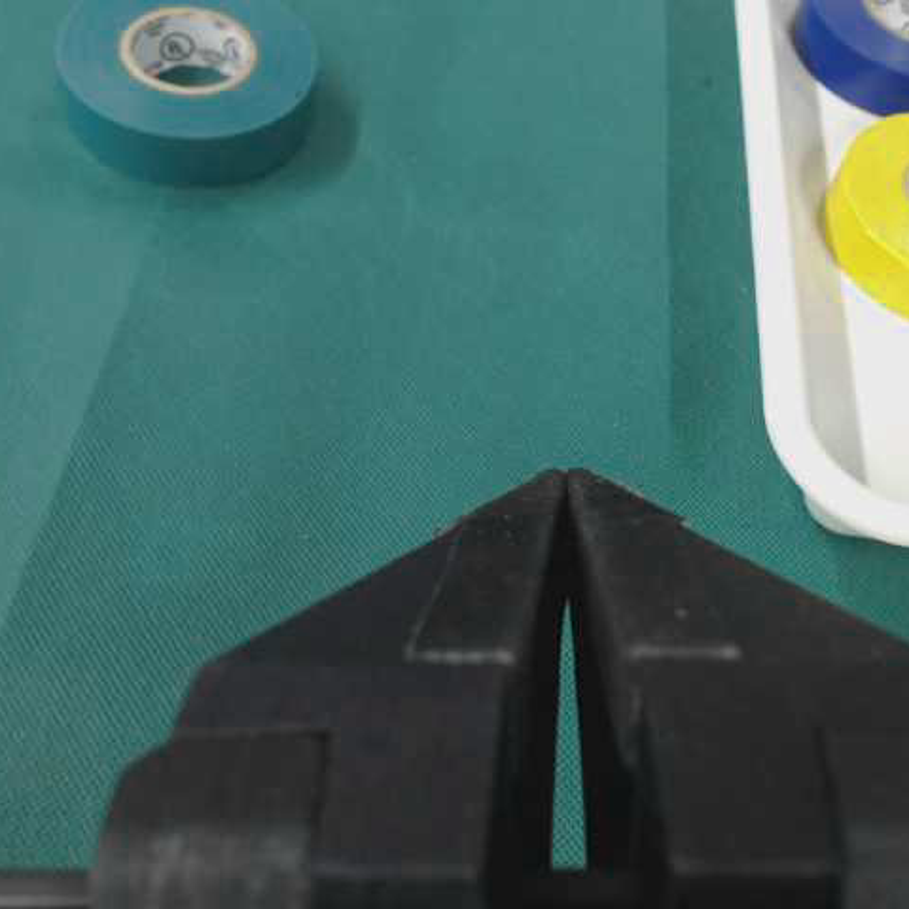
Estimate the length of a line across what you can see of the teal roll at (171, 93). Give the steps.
Actual size: about 6.3 cm
Endpoints: (67, 93), (311, 93)
Apparent size = 311 - 67 = 244 px
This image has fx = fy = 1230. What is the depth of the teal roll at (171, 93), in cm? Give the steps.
Depth = focal length * actual size / apparent size = 1230 * 6.3 / 244 = 31.8 cm
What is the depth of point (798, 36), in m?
0.39
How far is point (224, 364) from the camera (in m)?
0.30
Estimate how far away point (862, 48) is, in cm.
37.0
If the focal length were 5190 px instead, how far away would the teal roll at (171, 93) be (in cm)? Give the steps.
Depth = focal length * actual size / apparent size = 5190 * 6.3 / 244 = 134.0 cm
